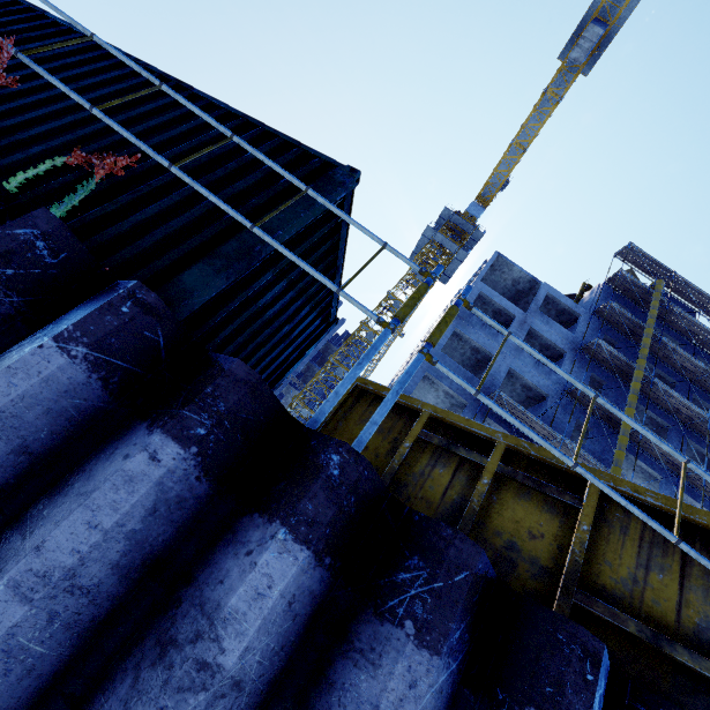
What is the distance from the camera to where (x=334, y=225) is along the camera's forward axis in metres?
4.02

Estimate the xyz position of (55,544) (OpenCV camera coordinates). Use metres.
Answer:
(-0.81, 0.51, 1.00)

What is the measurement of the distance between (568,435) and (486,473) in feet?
69.7

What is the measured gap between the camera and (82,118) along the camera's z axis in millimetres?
3535

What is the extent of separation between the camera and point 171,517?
3.84 ft

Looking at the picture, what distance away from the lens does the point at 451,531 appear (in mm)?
1294

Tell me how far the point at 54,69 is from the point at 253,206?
302 cm

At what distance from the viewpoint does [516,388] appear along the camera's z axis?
24.0 m

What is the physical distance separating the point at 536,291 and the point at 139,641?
3052cm

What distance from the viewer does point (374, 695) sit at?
1.03m

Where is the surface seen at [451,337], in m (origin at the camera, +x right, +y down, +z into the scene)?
(6.40, -1.14, 24.23)

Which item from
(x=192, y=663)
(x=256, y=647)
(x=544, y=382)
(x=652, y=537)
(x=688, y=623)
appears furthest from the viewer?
(x=544, y=382)

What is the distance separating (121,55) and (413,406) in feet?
12.2

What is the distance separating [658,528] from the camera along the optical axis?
1859 mm

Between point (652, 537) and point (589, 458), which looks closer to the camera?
point (652, 537)

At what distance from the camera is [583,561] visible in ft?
9.14

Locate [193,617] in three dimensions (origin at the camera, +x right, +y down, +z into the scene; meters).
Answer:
(-0.46, 0.74, 1.04)

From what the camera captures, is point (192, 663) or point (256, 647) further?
point (256, 647)

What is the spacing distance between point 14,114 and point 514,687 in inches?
215

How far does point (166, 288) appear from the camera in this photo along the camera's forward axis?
2568 mm

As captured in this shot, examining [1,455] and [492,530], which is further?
[492,530]

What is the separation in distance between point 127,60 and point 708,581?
5.36 m

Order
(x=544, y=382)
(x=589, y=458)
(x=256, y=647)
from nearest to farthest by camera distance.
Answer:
(x=256, y=647)
(x=589, y=458)
(x=544, y=382)
